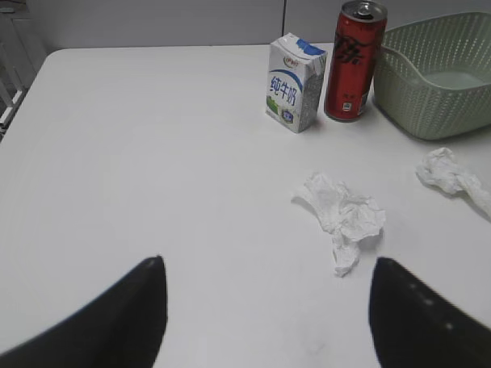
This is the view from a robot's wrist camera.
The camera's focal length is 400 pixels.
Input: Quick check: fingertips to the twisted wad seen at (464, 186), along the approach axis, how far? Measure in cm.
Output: 32.1 cm ahead.
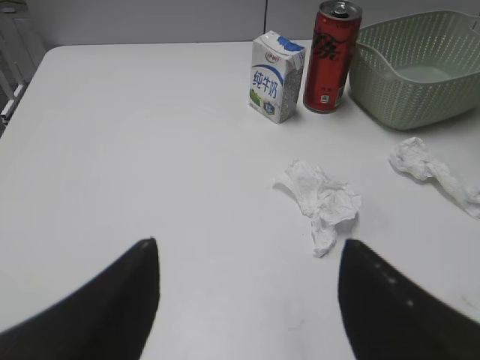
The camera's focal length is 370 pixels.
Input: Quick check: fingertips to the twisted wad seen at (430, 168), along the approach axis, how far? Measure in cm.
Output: 32.5 cm ahead.
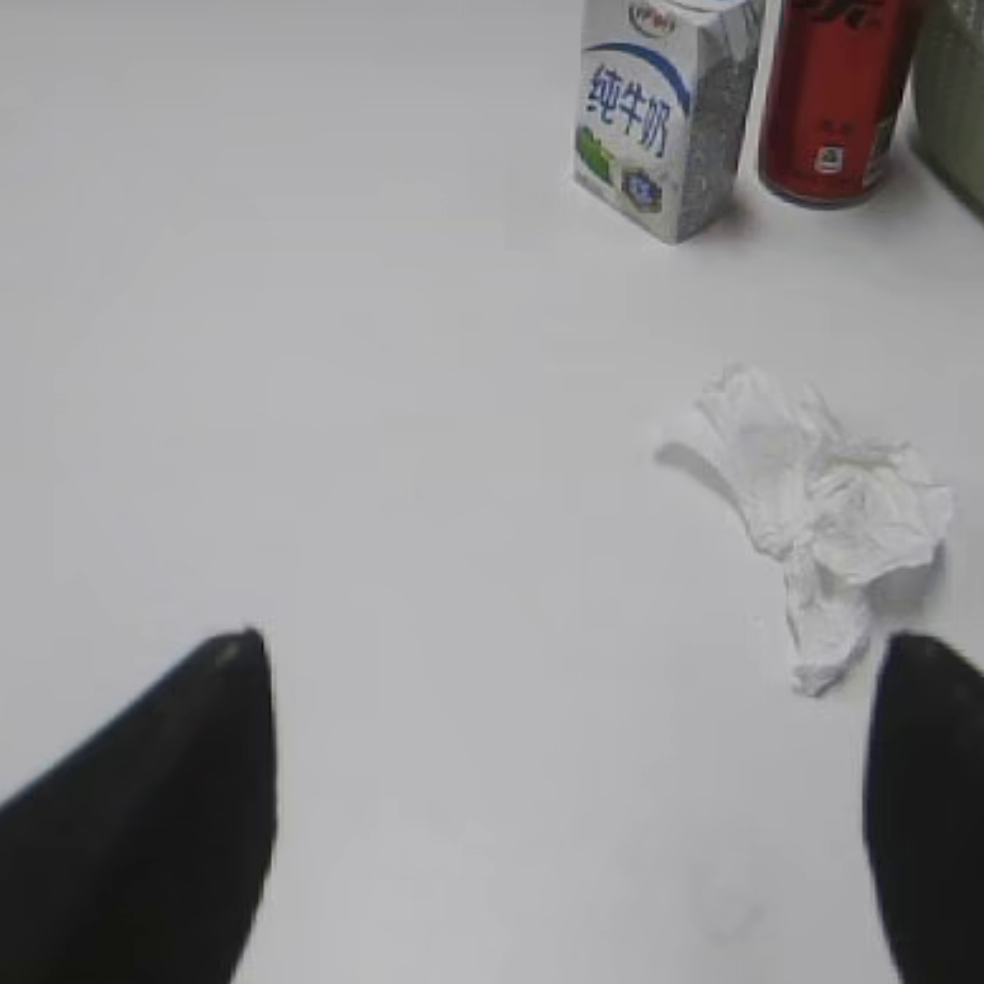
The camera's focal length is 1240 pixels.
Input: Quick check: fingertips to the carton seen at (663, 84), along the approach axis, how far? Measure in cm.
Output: 40.8 cm ahead.
